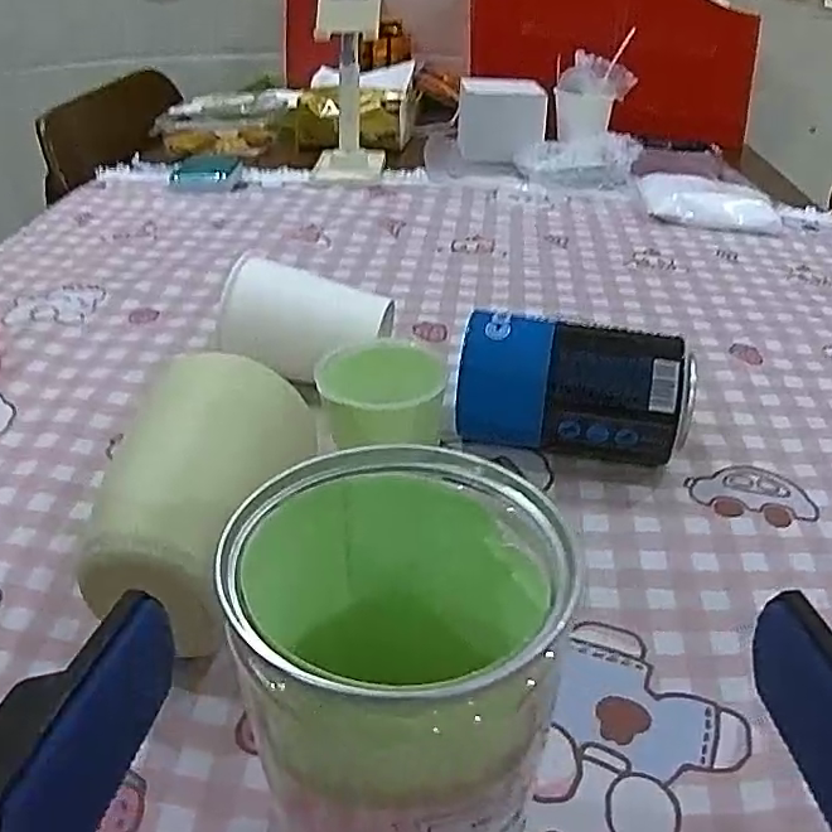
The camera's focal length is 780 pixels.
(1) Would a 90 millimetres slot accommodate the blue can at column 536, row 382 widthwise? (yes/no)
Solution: yes
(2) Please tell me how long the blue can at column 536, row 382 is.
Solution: about 110 millimetres
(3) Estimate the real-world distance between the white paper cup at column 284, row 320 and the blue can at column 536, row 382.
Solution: about 140 millimetres
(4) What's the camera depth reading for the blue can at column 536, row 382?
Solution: about 362 millimetres
